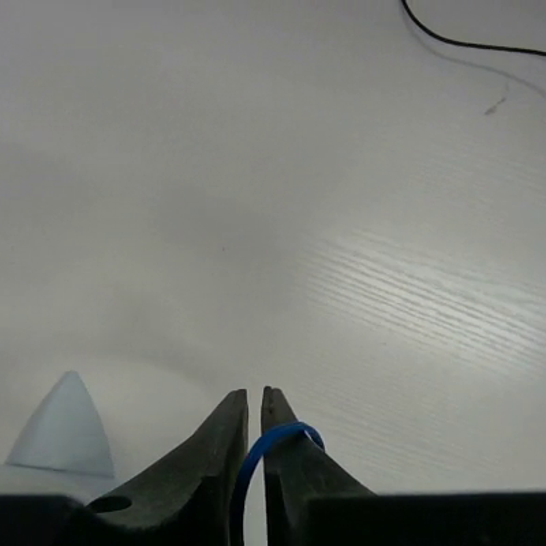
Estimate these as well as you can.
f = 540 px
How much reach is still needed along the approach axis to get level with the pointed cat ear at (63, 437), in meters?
Along the tool axis, the pointed cat ear at (63, 437) sits beyond the tool tip by 0.090 meters.
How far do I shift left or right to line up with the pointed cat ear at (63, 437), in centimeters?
Taken left-right from the claw, the pointed cat ear at (63, 437) is located 13.0 centimeters to the left.
